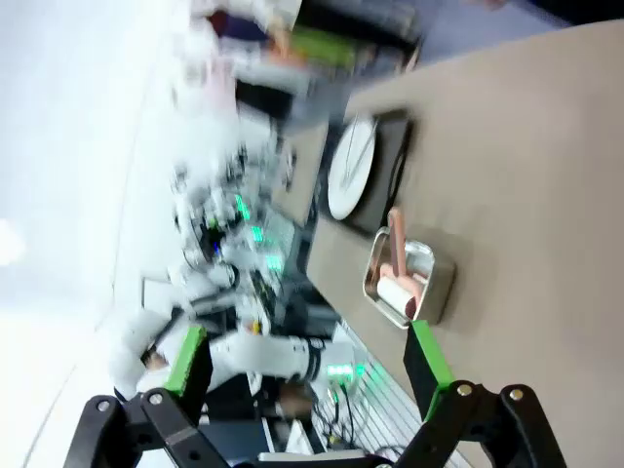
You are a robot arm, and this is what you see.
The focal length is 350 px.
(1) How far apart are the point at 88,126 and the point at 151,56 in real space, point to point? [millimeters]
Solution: 1225 millimeters
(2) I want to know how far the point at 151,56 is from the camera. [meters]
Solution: 3.838 meters
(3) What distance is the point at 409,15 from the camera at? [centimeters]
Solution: 256.6 centimeters
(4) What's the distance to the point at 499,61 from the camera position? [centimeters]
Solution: 46.1 centimeters
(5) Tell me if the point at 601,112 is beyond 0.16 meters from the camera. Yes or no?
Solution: yes
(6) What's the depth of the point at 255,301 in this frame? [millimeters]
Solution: 2490 millimeters
